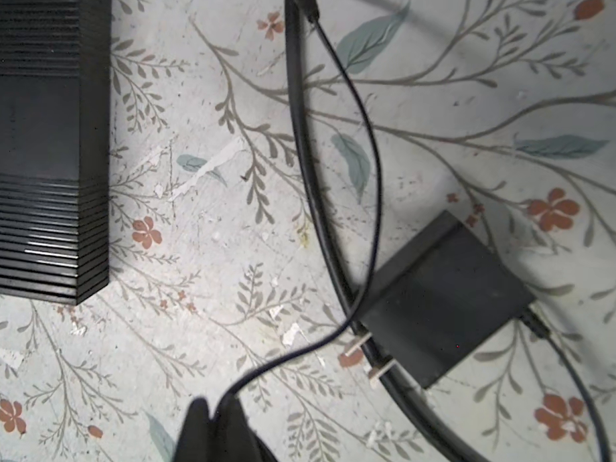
* **true distance the spot at (466,410) to the spot at (162,317):** 5.2 inches.
* **the spot at (419,7) / the spot at (604,11) distance:** 2.4 inches.
* **closer: the spot at (407,273) or the spot at (466,410):** The spot at (407,273).
